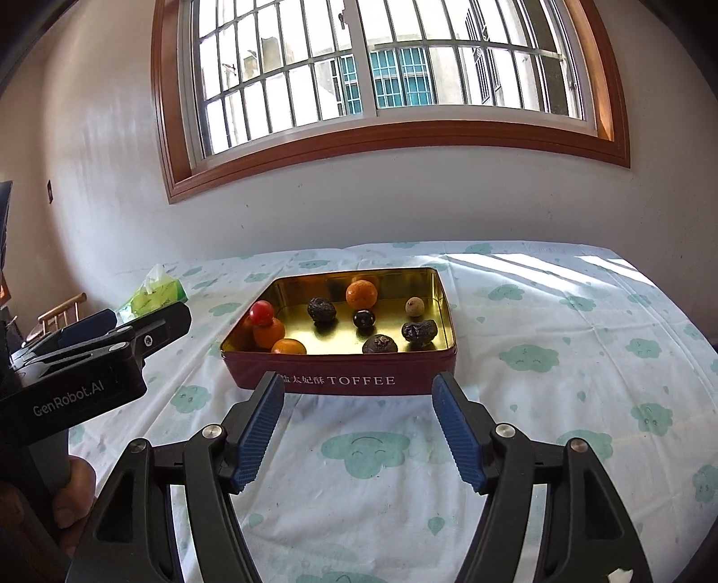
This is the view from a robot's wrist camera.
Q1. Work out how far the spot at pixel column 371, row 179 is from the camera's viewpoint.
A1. It's roughly 0.658m from the lens.

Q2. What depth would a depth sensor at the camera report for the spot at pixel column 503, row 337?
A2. Estimated at 0.288m.

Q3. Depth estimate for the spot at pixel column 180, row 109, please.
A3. Estimated at 0.693m.

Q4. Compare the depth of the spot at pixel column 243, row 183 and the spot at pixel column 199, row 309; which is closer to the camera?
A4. The spot at pixel column 199, row 309 is closer.

